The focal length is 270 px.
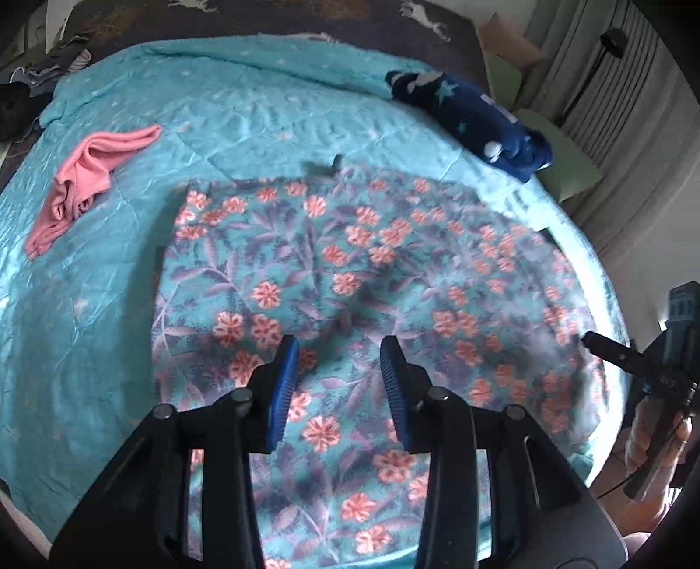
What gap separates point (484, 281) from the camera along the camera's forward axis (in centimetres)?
20.0

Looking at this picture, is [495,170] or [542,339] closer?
[542,339]

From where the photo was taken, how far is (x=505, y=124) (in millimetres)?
336

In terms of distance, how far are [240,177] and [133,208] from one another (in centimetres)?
10.7

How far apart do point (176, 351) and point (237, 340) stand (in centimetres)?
3.3

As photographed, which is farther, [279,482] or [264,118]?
[264,118]

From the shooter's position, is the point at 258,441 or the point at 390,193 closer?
the point at 258,441

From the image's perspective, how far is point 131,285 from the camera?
0.147 meters

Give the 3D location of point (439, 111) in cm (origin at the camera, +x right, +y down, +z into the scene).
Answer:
(19.2, -31.3, 41.5)

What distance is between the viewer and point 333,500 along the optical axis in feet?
0.305

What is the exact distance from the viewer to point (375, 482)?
10.1cm

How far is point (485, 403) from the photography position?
0.133 metres

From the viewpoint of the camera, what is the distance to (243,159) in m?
0.241

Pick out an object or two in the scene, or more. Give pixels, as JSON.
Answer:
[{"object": "small crumpled pink ribbed garment", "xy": [83, 184]}]

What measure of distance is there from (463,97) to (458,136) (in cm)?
7.9

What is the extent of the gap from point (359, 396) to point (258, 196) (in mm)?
154

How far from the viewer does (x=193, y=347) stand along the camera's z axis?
11.7 cm

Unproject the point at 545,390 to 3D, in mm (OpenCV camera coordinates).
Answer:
(157, 86, 145)
